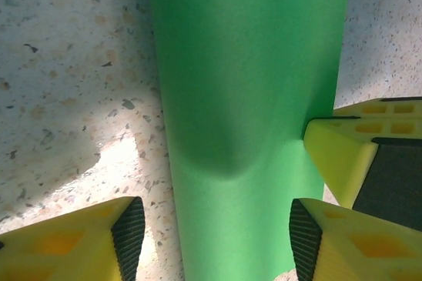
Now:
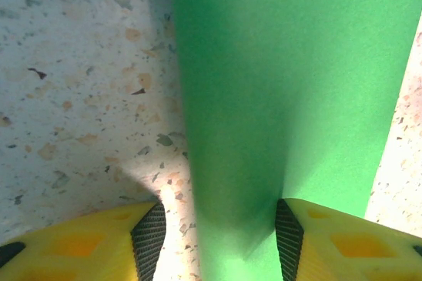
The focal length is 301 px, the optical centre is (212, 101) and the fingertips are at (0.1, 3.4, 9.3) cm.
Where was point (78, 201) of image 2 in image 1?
[62, 157]
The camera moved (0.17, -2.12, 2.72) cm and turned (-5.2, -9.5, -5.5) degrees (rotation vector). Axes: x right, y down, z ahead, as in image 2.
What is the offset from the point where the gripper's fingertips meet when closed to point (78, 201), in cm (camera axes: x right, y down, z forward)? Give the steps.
In image 1: (62, 157)
Lens distortion: small
Without the rotation = (62, 157) rotated by (5.2, 9.5, 5.5) degrees = (118, 115)
Shift in y = 115 − 201 = -86 px
Pixels from centre = 115 − 101 = 14 px
Depth = (focal length × move down − pixels from centre × move ahead) ÷ shift = (301 × (-2.12) − 14 × 2.72) ÷ (-86) = (-638.12 − 38.08) ÷ (-86) = -676.2 ÷ (-86) = 7.9 cm
Right of the camera = (x − centre x) × depth ÷ focal length = (78 − 212) × 7.9 ÷ 301 = -3.5 cm
Down from the camera = (y − centre y) × depth ÷ focal length = (201 − 101) × 7.9 ÷ 301 = 2.6 cm
From the fingertips = (right, down, depth) − fingertips = (-3.5, 2.6, 7.9) − (0.1, 3.4, 9.3) = (-3.6, -0.8, -1.4) cm
If I closed now, would that point be between the fingertips? maybe
